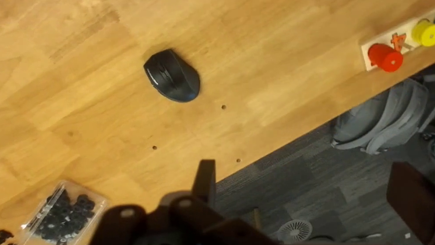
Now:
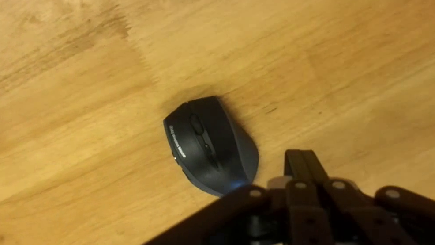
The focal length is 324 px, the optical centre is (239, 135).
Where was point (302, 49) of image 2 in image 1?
[217, 16]
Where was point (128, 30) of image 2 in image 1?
[119, 17]
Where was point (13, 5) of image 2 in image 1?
[57, 11]
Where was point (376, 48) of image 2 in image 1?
[260, 11]
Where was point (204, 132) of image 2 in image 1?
[165, 70]
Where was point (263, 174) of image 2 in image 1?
[206, 88]
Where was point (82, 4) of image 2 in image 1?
[92, 6]
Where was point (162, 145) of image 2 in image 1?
[148, 77]
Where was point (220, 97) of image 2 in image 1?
[174, 48]
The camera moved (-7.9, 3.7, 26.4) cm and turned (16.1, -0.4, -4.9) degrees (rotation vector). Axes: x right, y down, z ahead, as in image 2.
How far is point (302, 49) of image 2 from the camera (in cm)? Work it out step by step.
In image 1: (217, 16)
Lens distortion: small
Corrected for the turn = (217, 16) rotated by (-16.1, 0.4, 4.9) degrees = (226, 111)
Disparity in x = 226 − 302 = -76 px
Pixels from centre = 226 − 239 = -13 px
Depth = (focal length × move right − pixels from centre × move ahead) / disparity = (324 × (-7.9) − (-13) × 26.4) / (-76) = (-2559.6 − (-343.2)) / (-76) = -2216.4 / (-76) = 29.2 cm
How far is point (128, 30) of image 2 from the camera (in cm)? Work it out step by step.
In image 1: (119, 17)
Lens distortion: small
Corrected for the turn = (119, 17) rotated by (-16.1, 0.4, 4.9) degrees = (135, 104)
Disparity in y = 104 − 30 = 74 px
Pixels from centre = 104 − 135 = -31 px
Depth = (focal length × move down − pixels from centre × move ahead) / disparity = (324 × 3.7 − (-31) × 26.4) / 74 = (1198.8 − (-818.4)) / 74 = 2017.2 / 74 = 27.3 cm
